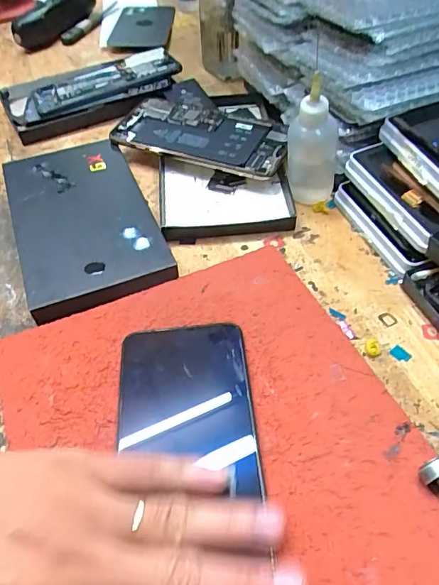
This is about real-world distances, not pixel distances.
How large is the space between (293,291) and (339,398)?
81 mm

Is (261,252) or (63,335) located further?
(261,252)

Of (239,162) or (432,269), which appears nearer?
(432,269)

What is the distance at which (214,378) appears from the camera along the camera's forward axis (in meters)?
0.270

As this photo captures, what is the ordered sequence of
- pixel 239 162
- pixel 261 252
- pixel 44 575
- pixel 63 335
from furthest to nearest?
1. pixel 239 162
2. pixel 261 252
3. pixel 63 335
4. pixel 44 575

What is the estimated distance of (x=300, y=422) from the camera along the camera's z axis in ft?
0.823

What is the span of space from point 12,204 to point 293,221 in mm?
218

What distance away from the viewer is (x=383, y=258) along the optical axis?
0.321 meters

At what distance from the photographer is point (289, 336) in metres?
0.284

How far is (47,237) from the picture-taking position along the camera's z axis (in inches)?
12.97

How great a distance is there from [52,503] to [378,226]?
26.5 centimetres

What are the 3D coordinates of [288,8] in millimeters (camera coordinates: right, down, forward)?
(50, -206, 332)

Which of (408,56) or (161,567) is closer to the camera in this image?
(161,567)

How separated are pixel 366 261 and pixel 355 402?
0.113 m

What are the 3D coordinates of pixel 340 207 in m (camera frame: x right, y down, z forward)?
(0.093, -0.065, 0.353)

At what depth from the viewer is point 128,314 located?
0.993 ft

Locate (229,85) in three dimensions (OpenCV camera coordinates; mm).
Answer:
(10, -212, 469)

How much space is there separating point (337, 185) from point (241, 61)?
162 millimetres

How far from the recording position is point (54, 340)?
289 mm

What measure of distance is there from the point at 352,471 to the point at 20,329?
0.219 meters

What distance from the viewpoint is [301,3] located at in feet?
1.077

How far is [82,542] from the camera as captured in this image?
0.190m

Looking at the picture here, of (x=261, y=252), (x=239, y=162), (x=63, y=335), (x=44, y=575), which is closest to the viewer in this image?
(x=44, y=575)
